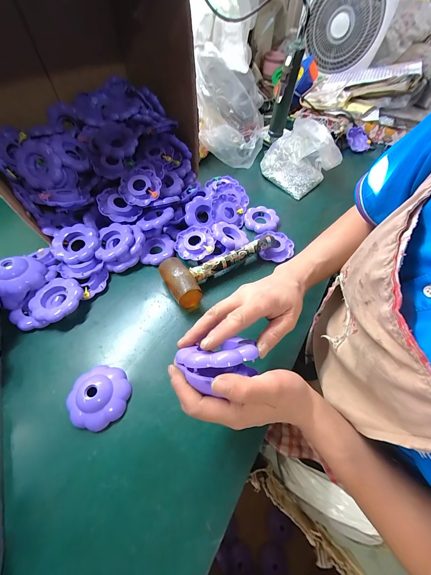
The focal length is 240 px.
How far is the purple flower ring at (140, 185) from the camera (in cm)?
50.3
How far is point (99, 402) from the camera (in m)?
0.322
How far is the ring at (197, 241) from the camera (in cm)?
49.8
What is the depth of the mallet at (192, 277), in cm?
46.9
